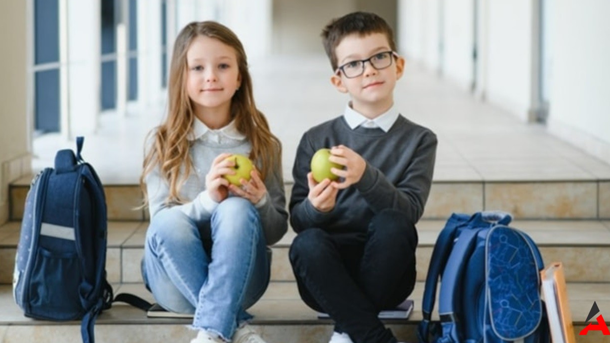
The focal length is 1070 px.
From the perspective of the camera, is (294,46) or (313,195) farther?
(294,46)

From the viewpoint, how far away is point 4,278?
12.1 ft

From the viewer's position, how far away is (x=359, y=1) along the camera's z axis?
26.3 meters

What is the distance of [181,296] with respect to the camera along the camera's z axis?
122 inches

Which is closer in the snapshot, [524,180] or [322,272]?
[322,272]

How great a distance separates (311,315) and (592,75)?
264 cm

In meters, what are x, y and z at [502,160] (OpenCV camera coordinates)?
(0.91, -0.05, 4.89)

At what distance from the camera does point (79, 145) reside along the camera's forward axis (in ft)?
10.4

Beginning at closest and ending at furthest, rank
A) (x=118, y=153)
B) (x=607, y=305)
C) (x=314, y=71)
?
(x=607, y=305), (x=118, y=153), (x=314, y=71)

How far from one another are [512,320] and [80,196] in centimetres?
126

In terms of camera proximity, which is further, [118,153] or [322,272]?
[118,153]

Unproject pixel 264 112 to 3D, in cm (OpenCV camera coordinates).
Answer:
(-29, -43, 773)

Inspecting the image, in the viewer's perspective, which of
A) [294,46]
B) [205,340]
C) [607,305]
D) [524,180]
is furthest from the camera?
[294,46]

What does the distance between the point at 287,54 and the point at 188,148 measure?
63.4 ft

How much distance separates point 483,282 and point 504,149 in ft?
8.73

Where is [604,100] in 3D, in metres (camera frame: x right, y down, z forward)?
(1.41, -0.33, 5.03)

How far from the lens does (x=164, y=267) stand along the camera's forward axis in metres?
2.98

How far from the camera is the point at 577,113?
18.8 feet

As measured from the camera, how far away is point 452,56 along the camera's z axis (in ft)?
41.0

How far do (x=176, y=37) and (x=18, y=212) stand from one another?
1307 mm

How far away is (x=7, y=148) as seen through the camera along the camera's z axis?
13.8ft

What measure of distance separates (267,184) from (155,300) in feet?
1.98

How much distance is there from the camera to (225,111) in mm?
3166
